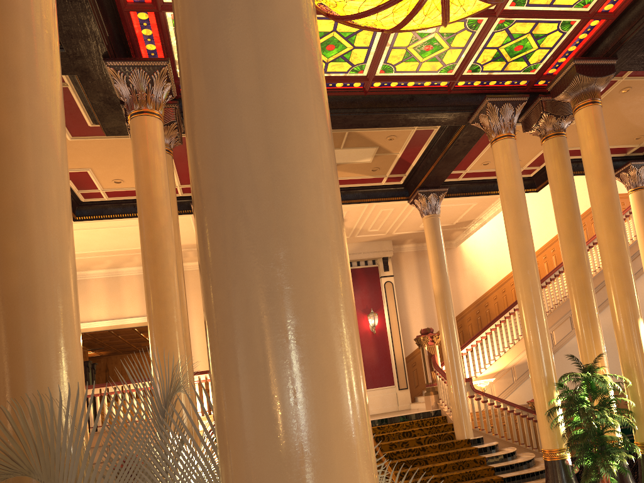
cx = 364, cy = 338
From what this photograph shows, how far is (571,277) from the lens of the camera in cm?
784

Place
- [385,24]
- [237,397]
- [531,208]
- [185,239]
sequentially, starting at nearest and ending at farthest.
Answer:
[237,397] < [385,24] < [185,239] < [531,208]

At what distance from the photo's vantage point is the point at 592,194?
718 centimetres

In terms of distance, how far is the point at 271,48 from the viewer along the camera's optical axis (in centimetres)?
120

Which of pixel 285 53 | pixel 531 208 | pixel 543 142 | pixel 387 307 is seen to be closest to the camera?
pixel 285 53

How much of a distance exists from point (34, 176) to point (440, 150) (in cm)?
841

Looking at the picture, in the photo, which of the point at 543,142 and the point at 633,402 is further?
the point at 543,142

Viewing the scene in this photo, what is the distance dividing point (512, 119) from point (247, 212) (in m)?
7.65

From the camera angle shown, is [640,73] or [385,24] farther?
[640,73]

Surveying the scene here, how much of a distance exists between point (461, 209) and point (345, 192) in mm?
3906

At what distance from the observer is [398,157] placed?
32.4 feet

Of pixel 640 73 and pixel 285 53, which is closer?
pixel 285 53

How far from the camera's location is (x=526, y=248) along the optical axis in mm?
7627

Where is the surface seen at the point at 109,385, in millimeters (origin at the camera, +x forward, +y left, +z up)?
(10444, 4865, -884)

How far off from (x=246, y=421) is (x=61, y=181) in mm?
1432

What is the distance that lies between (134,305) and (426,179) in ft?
27.9

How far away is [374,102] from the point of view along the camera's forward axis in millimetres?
7696

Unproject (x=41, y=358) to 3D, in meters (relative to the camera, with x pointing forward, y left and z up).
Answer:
(1.79, 1.06, -0.07)

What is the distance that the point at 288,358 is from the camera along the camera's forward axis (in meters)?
1.11

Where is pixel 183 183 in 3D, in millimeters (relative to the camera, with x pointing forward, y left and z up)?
(9695, 3261, 2759)

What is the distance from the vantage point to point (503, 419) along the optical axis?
12.1 metres

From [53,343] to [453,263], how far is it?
15.3m

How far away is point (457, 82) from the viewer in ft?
25.2
